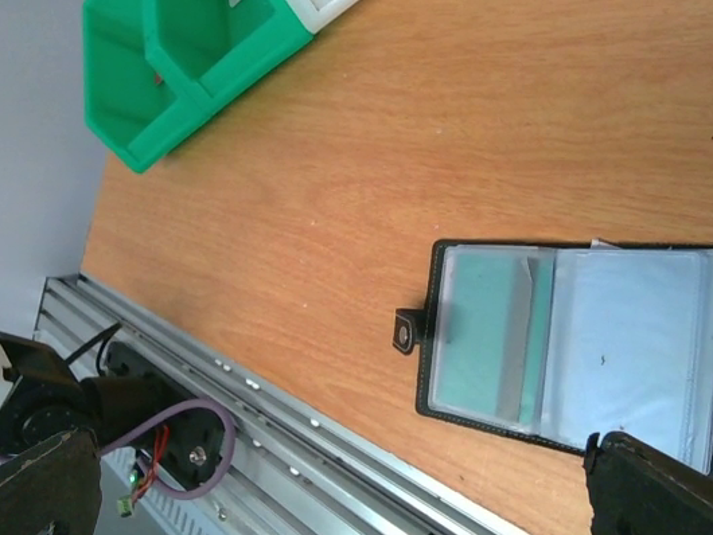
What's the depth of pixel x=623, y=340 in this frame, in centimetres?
24.3 centimetres
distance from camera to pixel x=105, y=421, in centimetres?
41.2 centimetres
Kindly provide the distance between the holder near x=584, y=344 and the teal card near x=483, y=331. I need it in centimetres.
5.2 centimetres
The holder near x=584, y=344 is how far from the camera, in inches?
10.0 inches
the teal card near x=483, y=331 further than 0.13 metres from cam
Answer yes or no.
yes
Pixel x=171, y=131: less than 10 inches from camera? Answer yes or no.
no
